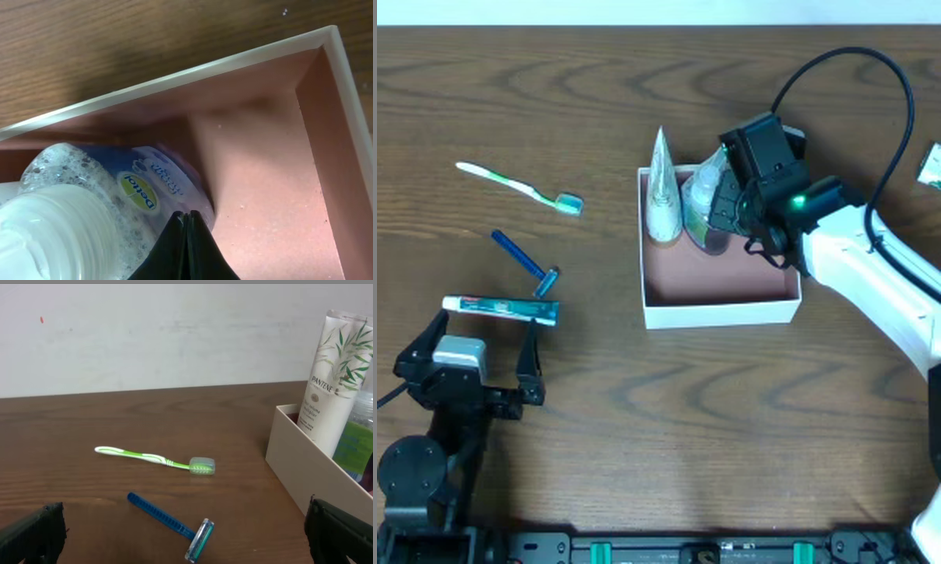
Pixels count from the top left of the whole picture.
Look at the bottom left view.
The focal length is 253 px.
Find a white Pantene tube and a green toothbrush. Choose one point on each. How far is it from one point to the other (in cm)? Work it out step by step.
White Pantene tube: at (334, 385), depth ≈ 24.9 cm
Green toothbrush: at (156, 459), depth ≈ 37.4 cm
Offset across the image ≈ 21.0 cm
Depth offset = 37.4 - 24.9 = 12.5 cm
Distance = √(offset across the image² + depth offset²) = √(21.0² + 12.5²) = 24.4 cm
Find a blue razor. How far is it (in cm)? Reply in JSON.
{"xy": [166, 516], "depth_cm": 28.7}
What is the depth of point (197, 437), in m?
0.436
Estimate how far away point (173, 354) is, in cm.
57.9
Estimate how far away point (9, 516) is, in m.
0.298
